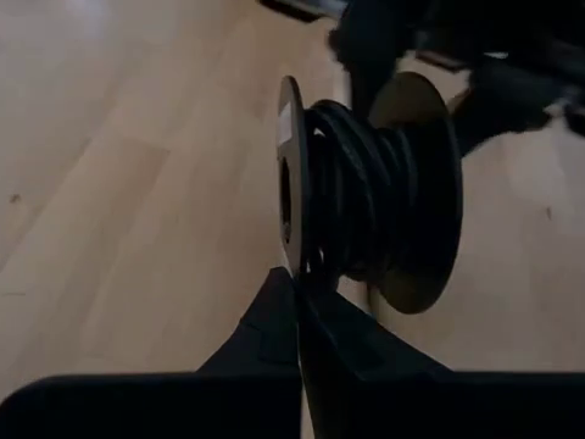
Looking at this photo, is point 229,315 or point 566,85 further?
point 229,315

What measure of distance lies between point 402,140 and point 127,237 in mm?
136

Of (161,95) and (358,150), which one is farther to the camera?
(161,95)

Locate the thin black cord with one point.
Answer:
(358, 171)

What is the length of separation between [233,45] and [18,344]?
0.816ft

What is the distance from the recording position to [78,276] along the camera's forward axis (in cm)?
16.9

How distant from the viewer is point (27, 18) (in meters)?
0.267

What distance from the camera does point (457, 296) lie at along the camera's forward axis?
0.212 meters

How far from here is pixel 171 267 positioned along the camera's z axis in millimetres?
183

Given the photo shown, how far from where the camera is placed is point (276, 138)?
25.1cm

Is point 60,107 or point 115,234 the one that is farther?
point 60,107

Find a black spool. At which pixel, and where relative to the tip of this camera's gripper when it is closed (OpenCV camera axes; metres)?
[369,194], offset (0.019, -0.027, -0.003)

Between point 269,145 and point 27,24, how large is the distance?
196 mm

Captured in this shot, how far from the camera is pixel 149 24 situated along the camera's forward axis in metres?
0.294

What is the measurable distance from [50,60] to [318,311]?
265 millimetres

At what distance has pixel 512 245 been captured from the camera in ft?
0.798

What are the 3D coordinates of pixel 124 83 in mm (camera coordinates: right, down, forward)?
(-110, -89, 250)

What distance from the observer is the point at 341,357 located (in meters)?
0.065

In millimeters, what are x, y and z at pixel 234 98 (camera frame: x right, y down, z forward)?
(-40, -82, 266)
